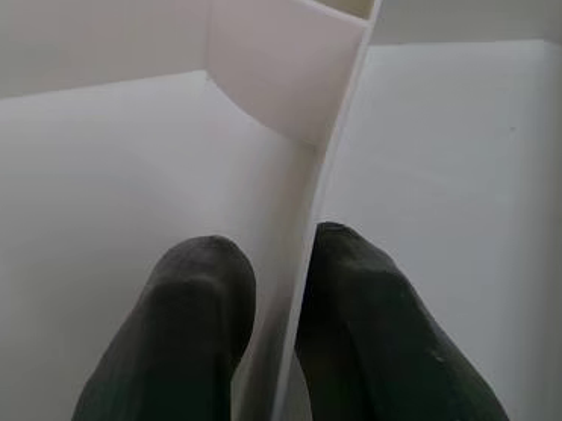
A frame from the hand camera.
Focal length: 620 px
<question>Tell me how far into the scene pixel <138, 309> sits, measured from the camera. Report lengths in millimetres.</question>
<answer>71 mm</answer>
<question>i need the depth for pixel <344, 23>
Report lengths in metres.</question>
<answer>0.115 m</answer>
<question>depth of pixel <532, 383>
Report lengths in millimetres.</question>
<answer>111 mm</answer>
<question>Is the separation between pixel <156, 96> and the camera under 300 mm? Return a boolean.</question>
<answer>True</answer>
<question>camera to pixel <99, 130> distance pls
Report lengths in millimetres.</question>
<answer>131 mm</answer>
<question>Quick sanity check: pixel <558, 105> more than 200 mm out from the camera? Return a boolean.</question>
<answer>False</answer>
